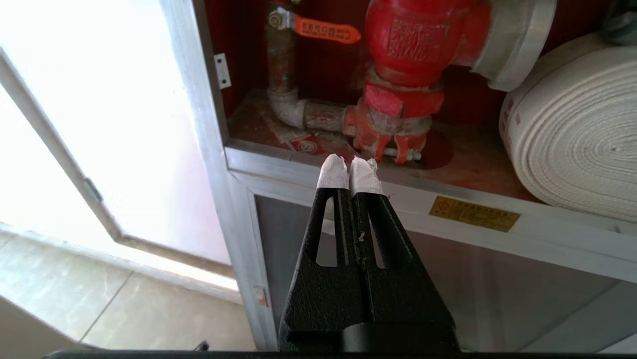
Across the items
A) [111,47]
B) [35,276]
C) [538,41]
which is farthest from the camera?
[35,276]

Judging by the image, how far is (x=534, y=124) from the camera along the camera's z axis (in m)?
0.326

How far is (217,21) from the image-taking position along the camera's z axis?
34.2 centimetres

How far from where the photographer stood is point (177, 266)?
120.9 cm

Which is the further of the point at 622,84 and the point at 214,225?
the point at 214,225

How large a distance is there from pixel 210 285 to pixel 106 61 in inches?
33.53

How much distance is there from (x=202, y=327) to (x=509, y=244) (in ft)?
3.737

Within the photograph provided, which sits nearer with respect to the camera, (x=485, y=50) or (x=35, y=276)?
(x=485, y=50)

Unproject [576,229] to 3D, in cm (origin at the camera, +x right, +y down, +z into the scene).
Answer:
(27.7, 5.3, 35.0)

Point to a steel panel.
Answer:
(447, 289)

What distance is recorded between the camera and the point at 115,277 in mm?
1313

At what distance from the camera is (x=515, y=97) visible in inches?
14.43

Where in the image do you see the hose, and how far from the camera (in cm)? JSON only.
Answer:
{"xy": [577, 124], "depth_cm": 31.6}

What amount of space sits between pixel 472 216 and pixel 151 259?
1.208 metres

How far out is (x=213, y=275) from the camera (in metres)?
1.174

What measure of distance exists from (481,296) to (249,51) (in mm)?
502

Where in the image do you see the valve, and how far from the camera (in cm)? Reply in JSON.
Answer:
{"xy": [413, 45], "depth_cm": 30.0}

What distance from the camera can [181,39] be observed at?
12.71 inches

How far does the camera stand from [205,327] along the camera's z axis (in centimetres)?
119.4

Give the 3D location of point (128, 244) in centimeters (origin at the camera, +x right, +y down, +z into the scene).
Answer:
(-73.0, 24.0, 123.0)
